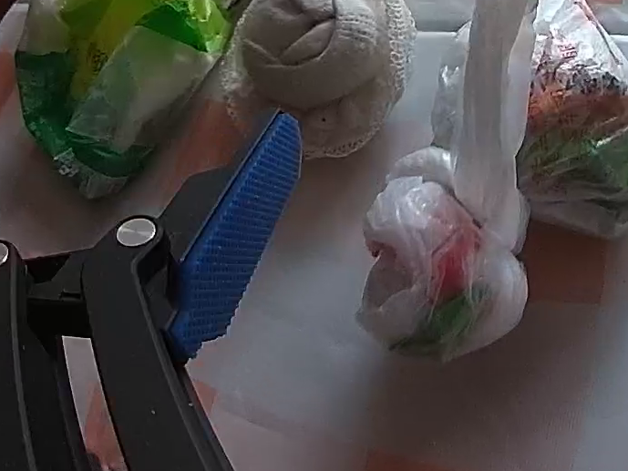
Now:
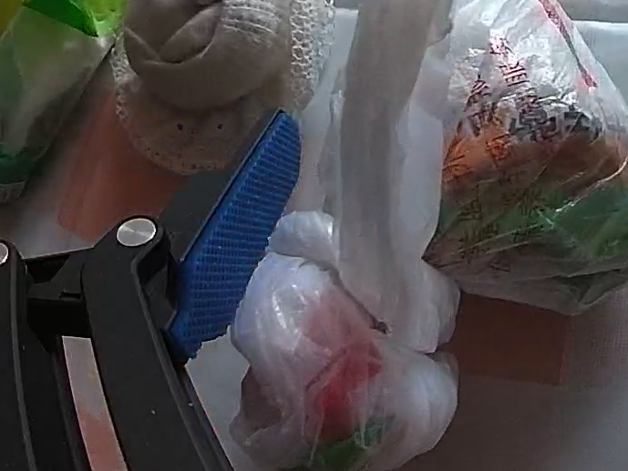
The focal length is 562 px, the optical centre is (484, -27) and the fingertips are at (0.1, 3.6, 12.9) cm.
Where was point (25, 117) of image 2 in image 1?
[135, 119]
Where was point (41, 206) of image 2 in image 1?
[140, 198]
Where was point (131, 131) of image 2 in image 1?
[241, 128]
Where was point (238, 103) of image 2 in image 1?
[340, 101]
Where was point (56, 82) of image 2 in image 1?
[167, 90]
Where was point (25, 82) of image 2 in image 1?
[138, 89]
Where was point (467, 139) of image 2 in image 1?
[537, 92]
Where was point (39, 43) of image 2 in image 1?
[152, 56]
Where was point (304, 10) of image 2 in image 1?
[399, 26]
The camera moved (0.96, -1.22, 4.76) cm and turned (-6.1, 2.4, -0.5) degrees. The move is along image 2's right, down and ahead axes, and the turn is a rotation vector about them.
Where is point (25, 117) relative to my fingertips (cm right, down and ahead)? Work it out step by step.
In image 1: (135, 119)
Lens distortion: too large to triangulate
Depth ≈ 13.5 cm
Right of the camera ≈ -15.3 cm
Down from the camera ≈ 4.8 cm
Offset = (right, down, depth) - fingertips = (-15.3, 4.8, 13.5) - (0.1, 3.6, 12.9) = (-15.4, 1.2, 0.6) cm
Would closing now pinch that exact spot? no
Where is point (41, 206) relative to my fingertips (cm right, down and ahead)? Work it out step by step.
In image 1: (140, 198)
Lens distortion: too large to triangulate
Depth ≈ 14.1 cm
Right of the camera ≈ -15.9 cm
Down from the camera ≈ 8.4 cm
Offset = (right, down, depth) - fingertips = (-15.9, 8.4, 14.1) - (0.1, 3.6, 12.9) = (-16.0, 4.8, 1.2) cm
Would closing now pinch that exact spot? no
